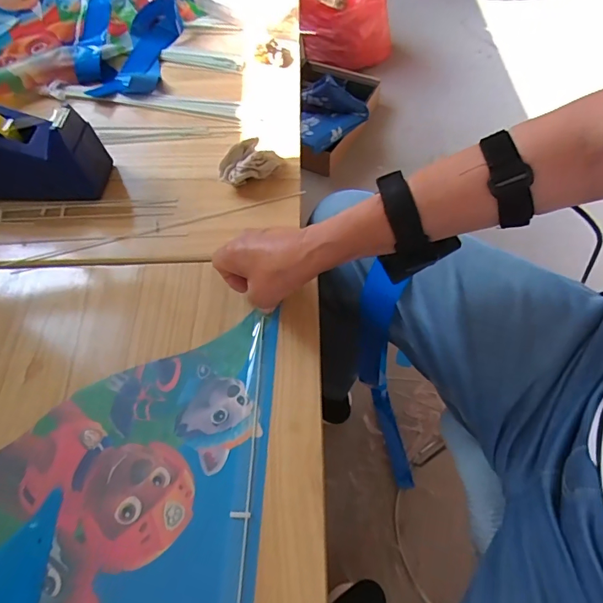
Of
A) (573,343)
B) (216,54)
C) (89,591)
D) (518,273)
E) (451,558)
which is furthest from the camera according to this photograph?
(451,558)

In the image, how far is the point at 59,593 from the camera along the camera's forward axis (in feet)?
1.123

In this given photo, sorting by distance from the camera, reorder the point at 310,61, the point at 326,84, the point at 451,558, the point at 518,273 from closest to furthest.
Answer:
the point at 518,273 → the point at 451,558 → the point at 326,84 → the point at 310,61

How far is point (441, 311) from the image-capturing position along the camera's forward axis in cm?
44.6

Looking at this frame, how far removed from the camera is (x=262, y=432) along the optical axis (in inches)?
15.66

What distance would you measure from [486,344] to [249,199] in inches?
12.35

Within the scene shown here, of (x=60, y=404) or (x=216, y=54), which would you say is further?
(x=216, y=54)

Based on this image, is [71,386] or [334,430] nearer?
[71,386]

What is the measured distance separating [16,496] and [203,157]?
0.423 m

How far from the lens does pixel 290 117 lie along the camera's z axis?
605mm

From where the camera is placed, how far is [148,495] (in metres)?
0.376

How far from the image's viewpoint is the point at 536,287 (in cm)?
42.2

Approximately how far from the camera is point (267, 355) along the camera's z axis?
435 mm

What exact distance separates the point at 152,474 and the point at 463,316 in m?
0.324

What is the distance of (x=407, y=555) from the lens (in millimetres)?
780

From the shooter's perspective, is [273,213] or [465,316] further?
[273,213]

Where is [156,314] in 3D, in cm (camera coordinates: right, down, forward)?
(-15.9, 1.4, 48.0)

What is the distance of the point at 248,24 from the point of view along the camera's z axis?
70.5cm

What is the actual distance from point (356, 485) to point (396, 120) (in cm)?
106.8

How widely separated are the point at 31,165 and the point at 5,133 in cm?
3.9

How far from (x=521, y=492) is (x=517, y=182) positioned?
10.24 inches

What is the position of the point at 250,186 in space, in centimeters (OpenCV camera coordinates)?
(-6.3, -14.2, 54.0)

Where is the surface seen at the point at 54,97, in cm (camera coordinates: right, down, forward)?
(-35.8, -29.6, 63.3)
